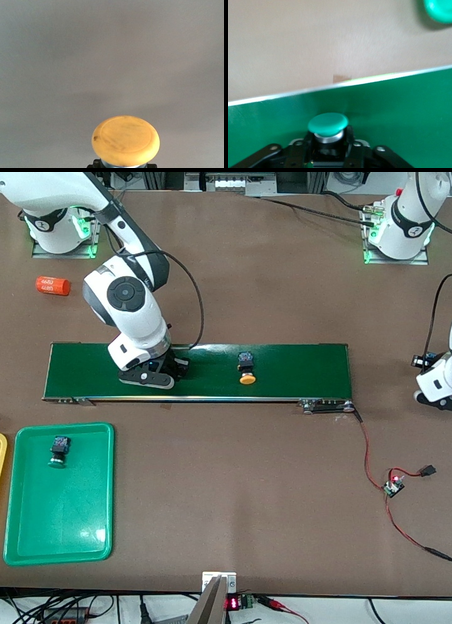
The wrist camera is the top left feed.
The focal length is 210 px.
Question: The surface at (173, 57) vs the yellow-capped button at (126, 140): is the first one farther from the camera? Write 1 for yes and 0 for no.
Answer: 1

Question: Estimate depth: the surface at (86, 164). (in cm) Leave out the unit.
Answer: 25.2

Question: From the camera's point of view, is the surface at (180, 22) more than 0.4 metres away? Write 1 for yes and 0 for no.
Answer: 0

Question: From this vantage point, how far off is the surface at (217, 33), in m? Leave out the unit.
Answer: 0.162

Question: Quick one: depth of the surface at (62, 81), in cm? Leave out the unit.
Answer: 19.6

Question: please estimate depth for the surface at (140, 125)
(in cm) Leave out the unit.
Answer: 12.4

